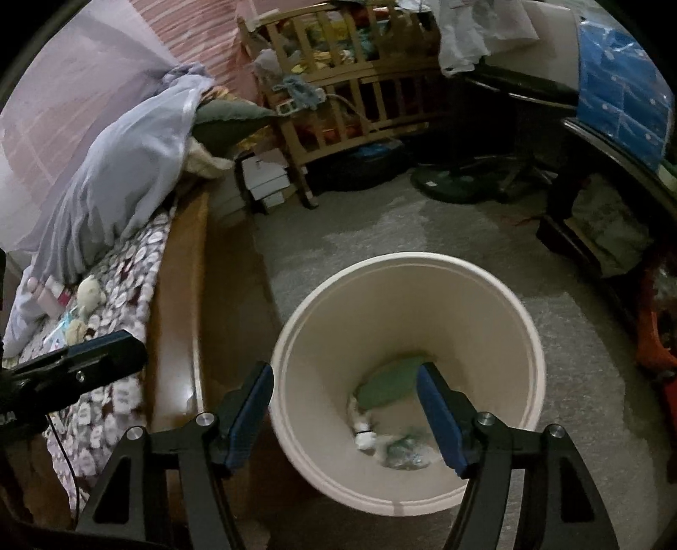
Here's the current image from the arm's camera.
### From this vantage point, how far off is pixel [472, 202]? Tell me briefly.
Its depth is about 86.0 centimeters.

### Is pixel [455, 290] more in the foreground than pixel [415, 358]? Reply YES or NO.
YES

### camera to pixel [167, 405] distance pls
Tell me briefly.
It's about 15.9 centimeters away.

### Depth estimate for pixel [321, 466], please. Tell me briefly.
It's 20.0 centimeters away.

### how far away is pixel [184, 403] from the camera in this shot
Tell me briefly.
Somewhere near 15.8 centimeters.

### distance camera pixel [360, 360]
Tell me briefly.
Maybe 41.7 centimeters.

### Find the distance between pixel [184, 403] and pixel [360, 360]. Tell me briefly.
approx 29.9 centimeters

